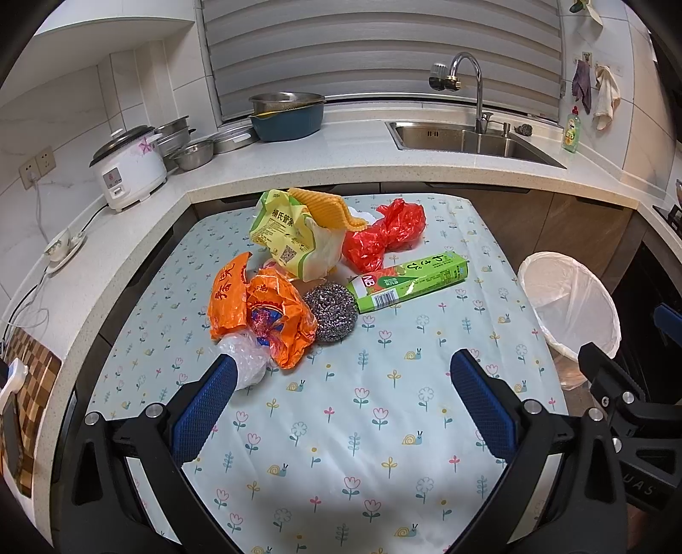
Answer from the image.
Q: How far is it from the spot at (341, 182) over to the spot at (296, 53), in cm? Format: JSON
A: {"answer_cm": 75.4}
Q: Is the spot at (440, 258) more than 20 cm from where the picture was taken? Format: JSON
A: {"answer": true}
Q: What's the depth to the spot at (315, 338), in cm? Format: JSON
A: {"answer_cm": 30.2}
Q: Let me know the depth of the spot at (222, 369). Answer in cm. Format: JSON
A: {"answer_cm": 9.6}
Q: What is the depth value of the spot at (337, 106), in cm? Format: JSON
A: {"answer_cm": 93.2}
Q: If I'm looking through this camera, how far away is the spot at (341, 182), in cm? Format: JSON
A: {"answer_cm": 56.8}
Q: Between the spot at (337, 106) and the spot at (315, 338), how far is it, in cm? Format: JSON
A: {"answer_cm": 100.4}
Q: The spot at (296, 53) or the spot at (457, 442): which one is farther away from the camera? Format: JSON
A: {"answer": "spot at (296, 53)"}
